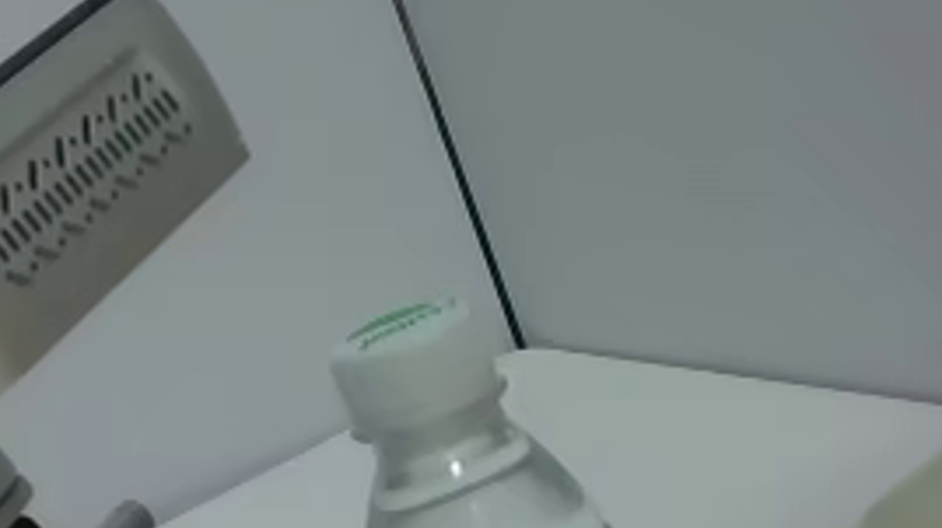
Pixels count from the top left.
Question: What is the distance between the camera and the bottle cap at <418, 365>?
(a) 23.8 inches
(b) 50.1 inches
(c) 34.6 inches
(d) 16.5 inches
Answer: (d) 16.5 inches

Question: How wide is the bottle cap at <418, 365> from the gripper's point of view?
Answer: 0.9 inches.

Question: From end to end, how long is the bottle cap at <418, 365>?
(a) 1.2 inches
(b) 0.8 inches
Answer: (a) 1.2 inches

